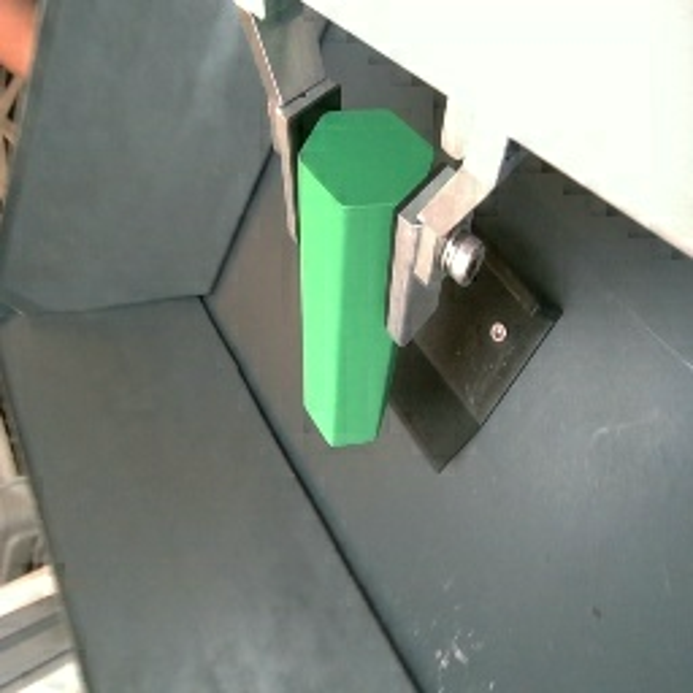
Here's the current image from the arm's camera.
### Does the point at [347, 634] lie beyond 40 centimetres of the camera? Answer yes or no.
No.

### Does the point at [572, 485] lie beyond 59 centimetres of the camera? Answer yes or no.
No.

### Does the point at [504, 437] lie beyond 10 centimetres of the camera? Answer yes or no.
Yes.

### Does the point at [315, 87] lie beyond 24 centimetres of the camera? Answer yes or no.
No.

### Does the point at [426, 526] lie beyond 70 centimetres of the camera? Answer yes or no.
No.

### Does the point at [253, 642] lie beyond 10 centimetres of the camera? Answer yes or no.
Yes.

